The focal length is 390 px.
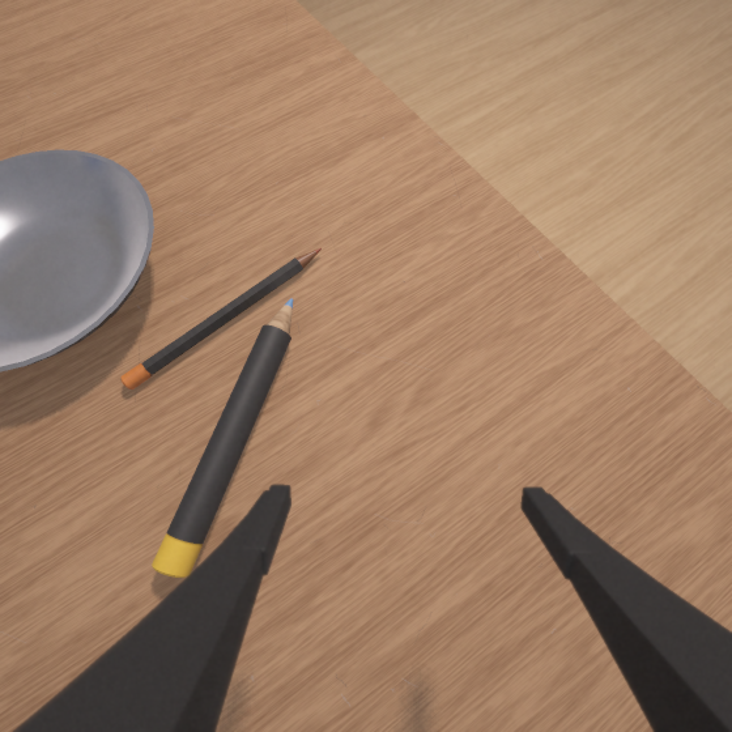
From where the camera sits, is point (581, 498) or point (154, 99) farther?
point (154, 99)

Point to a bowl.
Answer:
(66, 250)

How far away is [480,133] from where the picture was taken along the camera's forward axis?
4.520 feet

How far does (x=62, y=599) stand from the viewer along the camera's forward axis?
0.183m

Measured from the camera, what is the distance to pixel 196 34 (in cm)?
33.2

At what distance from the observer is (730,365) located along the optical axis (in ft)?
3.438

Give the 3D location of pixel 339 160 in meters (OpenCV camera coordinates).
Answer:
(-0.019, -0.146, 0.276)

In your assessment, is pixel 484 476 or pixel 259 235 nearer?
pixel 484 476

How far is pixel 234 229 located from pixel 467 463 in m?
0.205

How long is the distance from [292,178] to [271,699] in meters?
0.293

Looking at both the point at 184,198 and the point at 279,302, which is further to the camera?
the point at 184,198

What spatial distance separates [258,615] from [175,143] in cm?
31.2

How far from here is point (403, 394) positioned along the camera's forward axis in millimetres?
213

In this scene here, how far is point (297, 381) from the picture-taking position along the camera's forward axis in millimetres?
218

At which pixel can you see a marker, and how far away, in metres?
(224, 450), 0.189 metres

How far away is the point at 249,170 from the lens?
0.275 m

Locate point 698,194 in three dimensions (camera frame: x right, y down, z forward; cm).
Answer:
(107.2, -55.4, 125.5)

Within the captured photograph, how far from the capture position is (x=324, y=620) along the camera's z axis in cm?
17.7

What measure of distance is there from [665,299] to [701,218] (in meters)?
0.342

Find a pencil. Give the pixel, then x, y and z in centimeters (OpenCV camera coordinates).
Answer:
(215, 322), at (-8.7, -2.5, 22.3)
